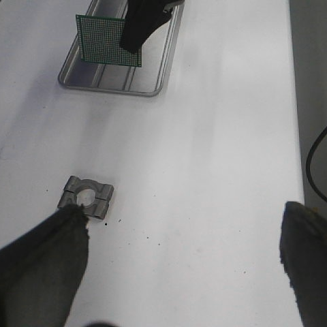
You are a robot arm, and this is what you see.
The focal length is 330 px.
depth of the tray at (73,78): 47.9 centimeters
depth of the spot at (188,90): 46.2 centimeters
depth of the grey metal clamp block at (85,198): 38.5 centimeters
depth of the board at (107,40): 41.9 centimeters
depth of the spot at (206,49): 50.0 centimeters
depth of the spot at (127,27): 38.2 centimeters
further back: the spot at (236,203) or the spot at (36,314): the spot at (236,203)
